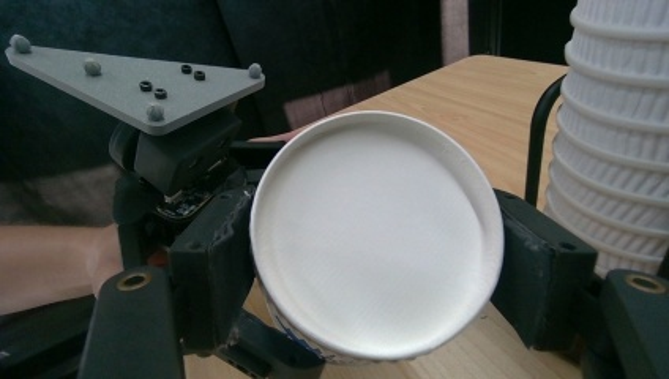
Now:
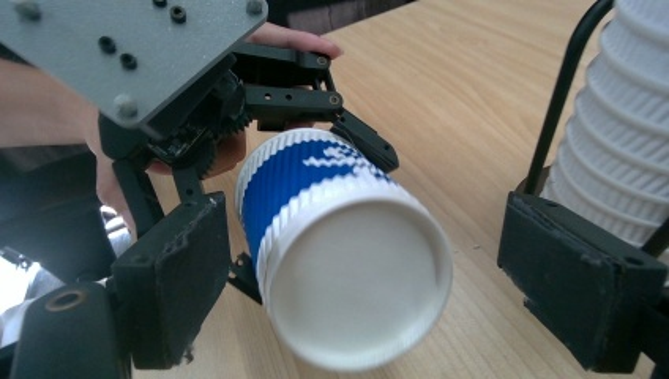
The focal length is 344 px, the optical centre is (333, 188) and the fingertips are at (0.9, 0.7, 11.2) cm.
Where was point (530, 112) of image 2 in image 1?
[516, 179]
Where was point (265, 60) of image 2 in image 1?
[263, 152]
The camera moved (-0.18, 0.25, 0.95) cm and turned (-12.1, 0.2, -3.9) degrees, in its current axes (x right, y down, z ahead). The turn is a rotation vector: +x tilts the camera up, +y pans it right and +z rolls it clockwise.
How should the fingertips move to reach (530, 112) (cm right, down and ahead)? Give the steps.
Same point in image 1: (516, 179)
Lens distortion: small
With the camera's turn undone = (516, 179) rotated by (12.1, -0.2, 3.9) degrees = (522, 118)
Parallax in x = 522 − 530 = -8 px, too small to triangulate
Depth by eye ≈ 29.2 cm
Right of the camera ≈ 16.9 cm
Down from the camera ≈ -6.5 cm
Offset = (right, down, depth) − fingertips = (16.9, -6.5, 29.2) − (0.9, 0.7, 11.2) = (16.0, -7.2, 18.0) cm
Between the fingers? no
